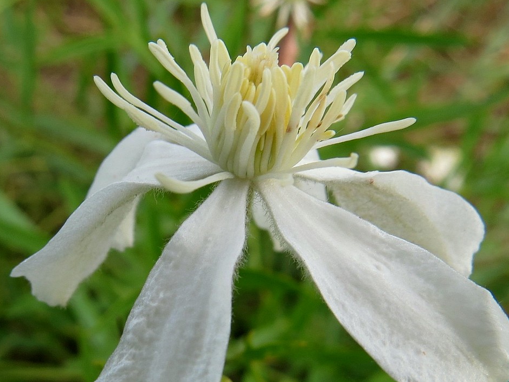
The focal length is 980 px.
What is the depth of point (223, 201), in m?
0.057
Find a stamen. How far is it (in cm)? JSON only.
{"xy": [369, 132], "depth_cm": 5.7}
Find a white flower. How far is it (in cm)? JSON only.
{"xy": [209, 245], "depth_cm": 5.4}
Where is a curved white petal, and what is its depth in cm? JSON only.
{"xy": [167, 355], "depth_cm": 5.0}
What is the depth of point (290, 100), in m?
0.058
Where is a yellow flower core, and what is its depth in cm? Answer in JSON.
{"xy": [250, 107], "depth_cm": 5.3}
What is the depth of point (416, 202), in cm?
5.9
